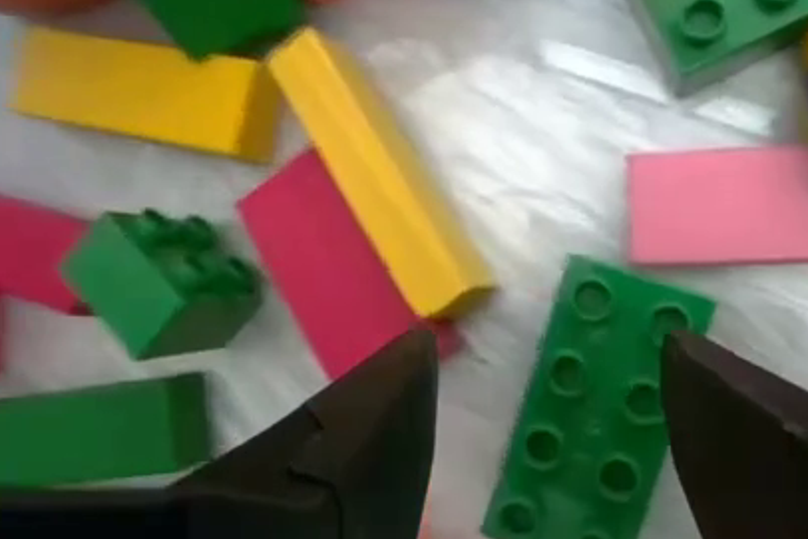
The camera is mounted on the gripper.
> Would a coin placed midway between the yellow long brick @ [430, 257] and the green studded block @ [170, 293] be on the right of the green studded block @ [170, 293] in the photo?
Yes
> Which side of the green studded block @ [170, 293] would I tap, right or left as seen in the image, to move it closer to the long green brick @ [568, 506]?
Left
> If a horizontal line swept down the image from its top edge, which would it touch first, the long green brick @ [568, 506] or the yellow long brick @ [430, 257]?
The yellow long brick
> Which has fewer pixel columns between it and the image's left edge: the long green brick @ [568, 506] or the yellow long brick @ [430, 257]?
The yellow long brick
